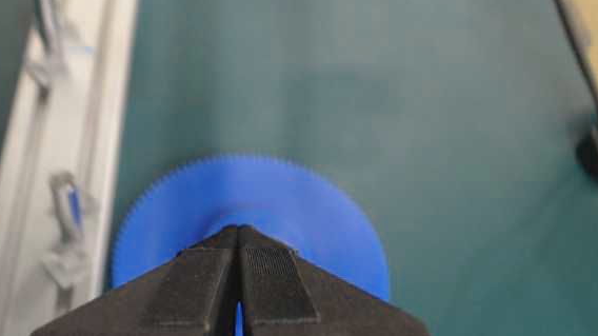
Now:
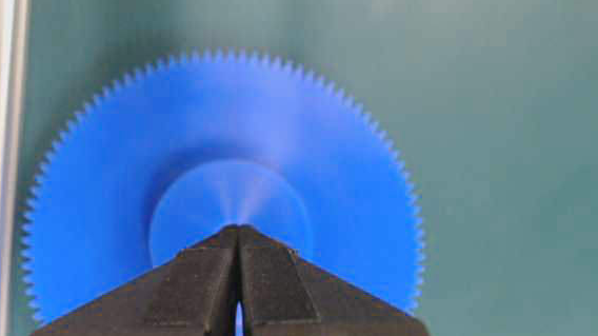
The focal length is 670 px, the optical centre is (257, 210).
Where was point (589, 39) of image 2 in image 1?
[492, 157]
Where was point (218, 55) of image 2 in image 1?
[244, 155]
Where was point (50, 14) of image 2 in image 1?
[134, 132]
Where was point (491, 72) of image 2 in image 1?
[427, 174]
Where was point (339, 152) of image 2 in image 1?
[329, 212]
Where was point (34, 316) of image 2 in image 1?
hidden
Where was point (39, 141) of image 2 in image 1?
[125, 205]
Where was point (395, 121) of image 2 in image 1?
[365, 200]
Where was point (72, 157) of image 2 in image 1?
[149, 208]
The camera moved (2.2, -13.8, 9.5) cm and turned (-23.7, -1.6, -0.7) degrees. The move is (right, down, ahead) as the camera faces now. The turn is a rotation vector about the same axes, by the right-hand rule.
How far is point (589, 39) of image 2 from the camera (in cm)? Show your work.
Same point in image 1: (492, 157)
Lens distortion: small
With the camera's turn undone = (492, 157) rotated by (23.7, 1.6, 0.7) degrees = (549, -148)
Disparity in y = -148 - 39 = -187 px
Pixels from centre = -148 - 210 = -358 px
Depth = (focal length · move down - pixels from centre · move ahead) / disparity = (670 · (-13.8) - (-358) · 9.5) / (-187) = (-9246 - (-3401)) / (-187) = -5845 / (-187) = 31.3 cm
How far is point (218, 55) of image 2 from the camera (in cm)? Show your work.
Same point in image 1: (244, 155)
Lens distortion: small
With the camera's turn undone = (244, 155) rotated by (23.7, 1.6, 0.7) degrees = (265, -152)
Disparity in y = -152 - 55 = -207 px
Pixels from centre = -152 - 210 = -362 px
Depth = (focal length · move down - pixels from centre · move ahead) / disparity = (670 · (-13.8) - (-362) · 9.5) / (-207) = (-9246 - (-3439)) / (-207) = -5807 / (-207) = 28.1 cm
